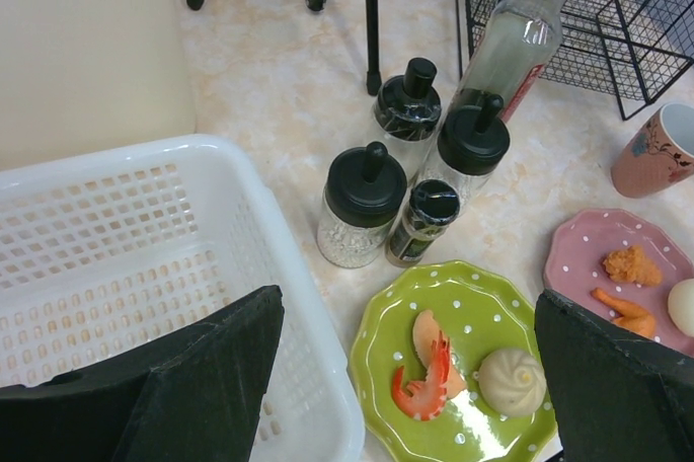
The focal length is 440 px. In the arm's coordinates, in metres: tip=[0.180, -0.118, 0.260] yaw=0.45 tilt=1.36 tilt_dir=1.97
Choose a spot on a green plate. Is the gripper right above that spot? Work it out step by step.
Green plate: at (476, 446)
Where the gripper would land: (352, 378)
Error right in the picture ≈ 0.118 m
Error up in the picture ≈ -0.034 m
Picture right, in the arm's axes = (cos(yaw), sin(yaw)) = (cos(0.45), sin(0.45)) = (0.900, 0.435)
Picture up, in the arm's axes = (-sin(yaw), cos(yaw)) = (-0.435, 0.900)
Move = error right × picture right + error up × picture up = 0.118 × (0.900, 0.435) + (-0.034) × (-0.435, 0.900) = (0.121, 0.021) m
Target = tip + move = (0.180, -0.118) + (0.121, 0.021) = (0.301, -0.097) m
Length of the move = √(0.121² + 0.021²) = 0.123 m
Lined up (within 0.02 m)? 0.123 ≥ 0.02, so no
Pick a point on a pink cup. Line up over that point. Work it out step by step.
Pink cup: at (676, 147)
Where the gripper would land: (352, 378)
Error right in the picture ≈ 0.324 m
Error up in the picture ≈ 0.248 m
Picture right, in the arm's axes = (cos(yaw), sin(yaw)) = (cos(0.45), sin(0.45)) = (0.900, 0.435)
Picture up, in the arm's axes = (-sin(yaw), cos(yaw)) = (-0.435, 0.900)
Move = error right × picture right + error up × picture up = 0.324 × (0.900, 0.435) + 0.248 × (-0.435, 0.900) = (0.184, 0.364) m
Target = tip + move = (0.180, -0.118) + (0.184, 0.364) = (0.364, 0.246) m
Length of the move = √(0.184² + 0.364²) = 0.408 m
Lined up already (within 0.02 m)? 0.408 ≥ 0.02, so no
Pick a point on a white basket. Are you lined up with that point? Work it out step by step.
White basket: at (127, 237)
Where the gripper would land: (352, 378)
Error right in the picture ≈ -0.180 m
Error up in the picture ≈ 0.112 m
Picture right, in the arm's axes = (cos(yaw), sin(yaw)) = (cos(0.45), sin(0.45)) = (0.900, 0.435)
Picture up, in the arm's axes = (-sin(yaw), cos(yaw)) = (-0.435, 0.900)
Move = error right × picture right + error up × picture up = -0.180 × (0.900, 0.435) + 0.112 × (-0.435, 0.900) = (-0.211, 0.023) m
Target = tip + move = (0.180, -0.118) + (-0.211, 0.023) = (-0.031, -0.095) m
Length of the move = √((-0.211)² + 0.023²) = 0.212 m
Lined up (within 0.02 m)? 0.212 ≥ 0.02, so no
